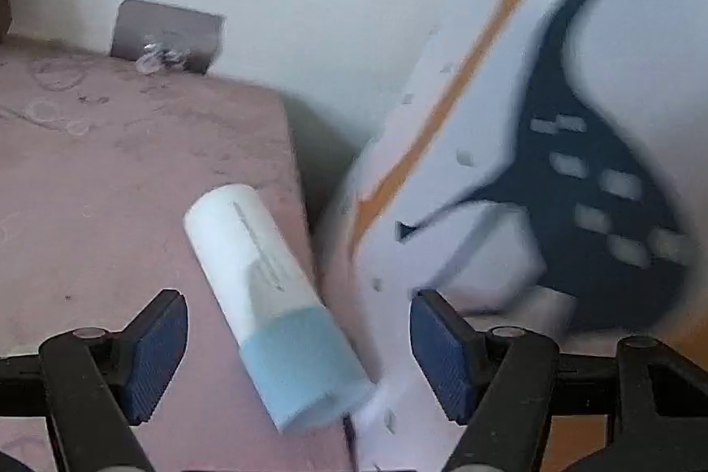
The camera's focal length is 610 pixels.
1. If the camera rolled a full turn around its lens axis, which side of the image would the wall hook be on, right or left?
[A] left
[B] right
A
2. Looking from the camera, should the label 'the wall hook is on the left of the light blue cap located at (305, 369)' be rejected?
[A] no
[B] yes
A
3. If the camera faces along -z, as in OpenGL, which would have the smaller z coordinate, the light blue cap located at (305, 369) or the wall hook?
[A] the light blue cap
[B] the wall hook
B
